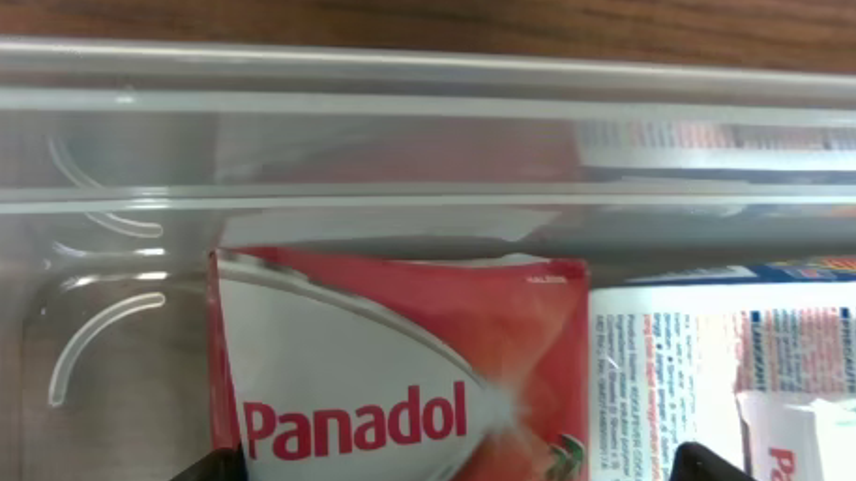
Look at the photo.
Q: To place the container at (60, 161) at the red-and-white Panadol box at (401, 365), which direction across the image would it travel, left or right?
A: right
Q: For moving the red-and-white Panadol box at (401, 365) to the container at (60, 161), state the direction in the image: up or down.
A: up
